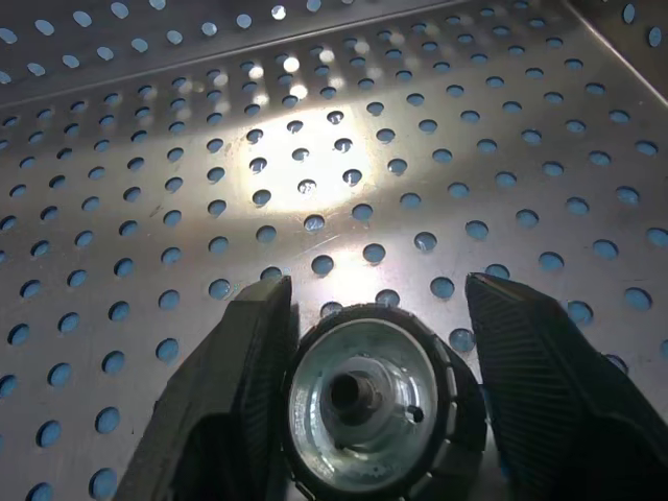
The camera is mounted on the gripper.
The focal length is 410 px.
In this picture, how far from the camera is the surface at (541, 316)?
~7.4 cm
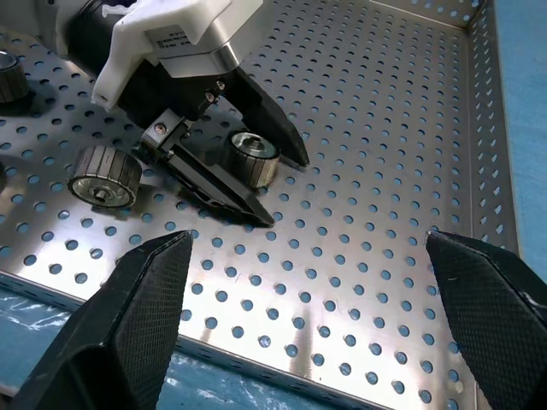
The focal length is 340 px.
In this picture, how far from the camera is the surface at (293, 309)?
~18.6 cm
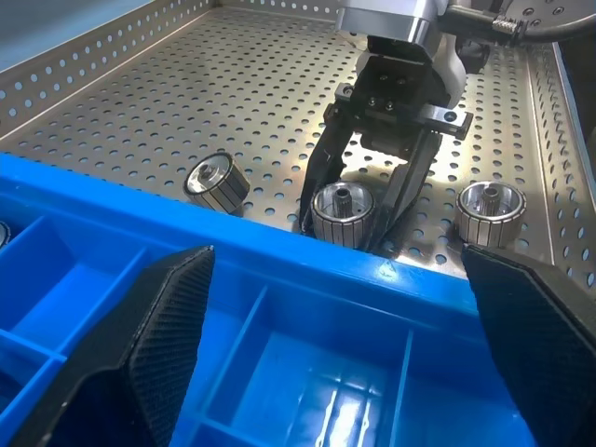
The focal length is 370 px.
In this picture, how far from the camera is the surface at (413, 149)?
~19.8 cm
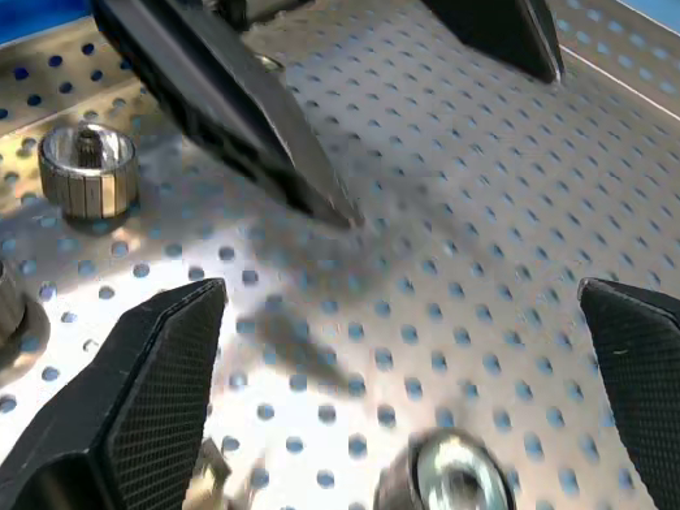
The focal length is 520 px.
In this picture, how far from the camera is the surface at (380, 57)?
~29.7 cm
